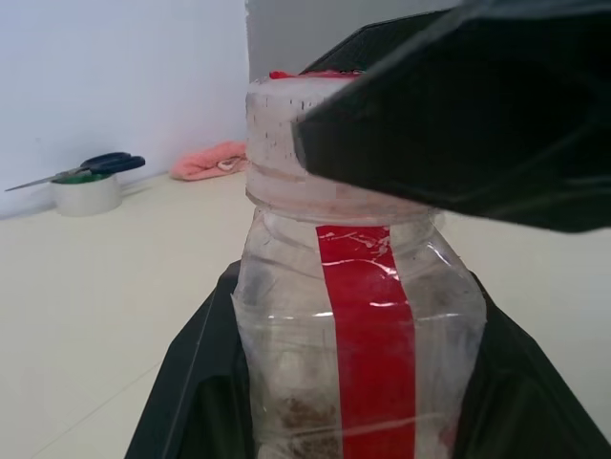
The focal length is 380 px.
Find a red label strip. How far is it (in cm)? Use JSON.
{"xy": [372, 313], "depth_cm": 5.6}
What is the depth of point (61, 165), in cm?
54.9
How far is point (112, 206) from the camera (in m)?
0.54
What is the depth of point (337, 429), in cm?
6.1
